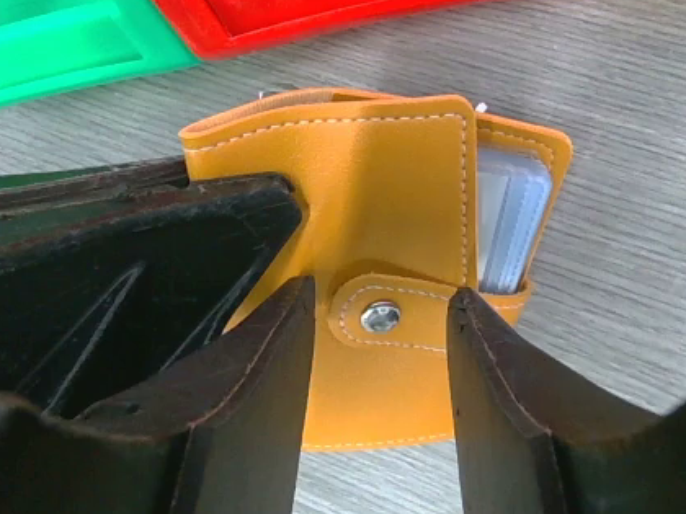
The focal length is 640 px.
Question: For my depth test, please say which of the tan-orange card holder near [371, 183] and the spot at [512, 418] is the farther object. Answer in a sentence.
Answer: Of the two, the tan-orange card holder near [371, 183] and the spot at [512, 418], the farther is the tan-orange card holder near [371, 183].

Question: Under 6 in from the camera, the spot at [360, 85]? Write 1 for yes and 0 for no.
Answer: 0

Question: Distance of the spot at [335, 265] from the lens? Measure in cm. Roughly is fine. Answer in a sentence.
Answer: Measured from the camera, the spot at [335, 265] is 15 cm away.

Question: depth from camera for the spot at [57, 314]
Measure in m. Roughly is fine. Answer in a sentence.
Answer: Seen from the camera, the spot at [57, 314] lies at a depth of 0.11 m.

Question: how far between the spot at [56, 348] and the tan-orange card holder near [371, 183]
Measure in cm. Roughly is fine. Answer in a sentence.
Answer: Taking depth into account, the spot at [56, 348] and the tan-orange card holder near [371, 183] are 7 cm apart.

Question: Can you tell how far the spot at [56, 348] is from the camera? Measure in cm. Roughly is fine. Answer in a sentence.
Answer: Relative to the camera, the spot at [56, 348] sits at a depth of 11 cm.

